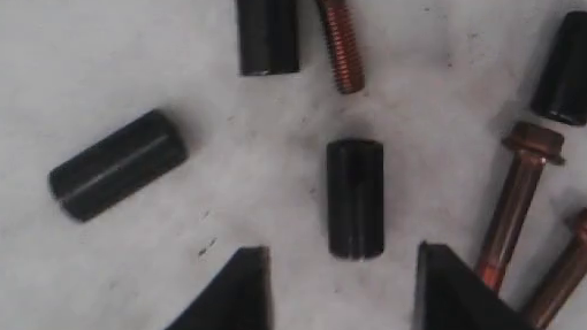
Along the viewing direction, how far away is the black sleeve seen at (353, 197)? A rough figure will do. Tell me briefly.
I'd estimate 17 cm.

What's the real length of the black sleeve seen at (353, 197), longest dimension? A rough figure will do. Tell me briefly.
4 cm, roughly.

